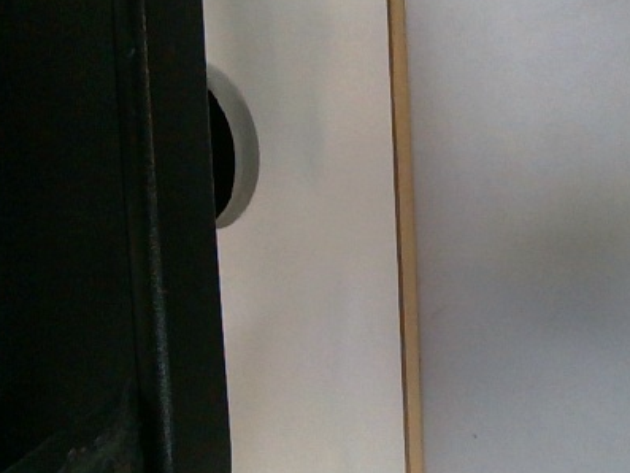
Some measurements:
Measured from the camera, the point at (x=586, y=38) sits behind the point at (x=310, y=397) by 3.0 cm.
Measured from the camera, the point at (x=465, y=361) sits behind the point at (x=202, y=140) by 13.4 cm.
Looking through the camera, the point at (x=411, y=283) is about 24.2 cm away.
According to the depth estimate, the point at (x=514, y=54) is 22.3 cm from the camera.
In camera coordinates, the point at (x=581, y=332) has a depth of 21.1 cm.
